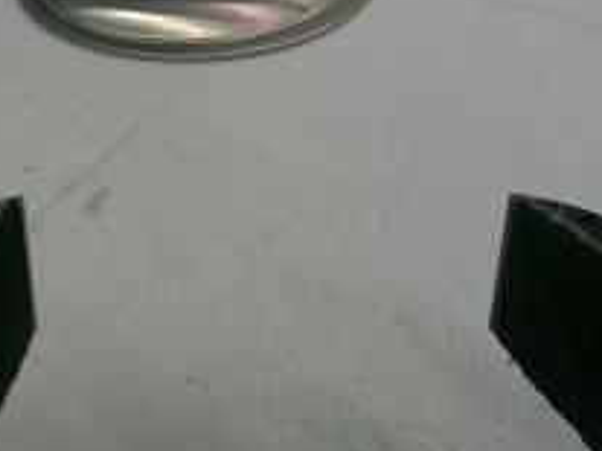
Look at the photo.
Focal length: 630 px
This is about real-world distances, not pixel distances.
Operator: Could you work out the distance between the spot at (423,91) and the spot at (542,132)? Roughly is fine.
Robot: ~4 cm
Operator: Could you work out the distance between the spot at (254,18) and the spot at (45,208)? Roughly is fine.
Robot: ~10 cm
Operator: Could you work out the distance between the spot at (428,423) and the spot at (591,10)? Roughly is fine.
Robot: ~18 cm
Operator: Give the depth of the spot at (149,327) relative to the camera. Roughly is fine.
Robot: The camera is 14 cm from the spot at (149,327).
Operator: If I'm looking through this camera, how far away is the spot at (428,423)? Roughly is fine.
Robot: 13 cm, roughly.
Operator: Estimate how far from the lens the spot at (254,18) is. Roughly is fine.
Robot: I'd say 22 cm.
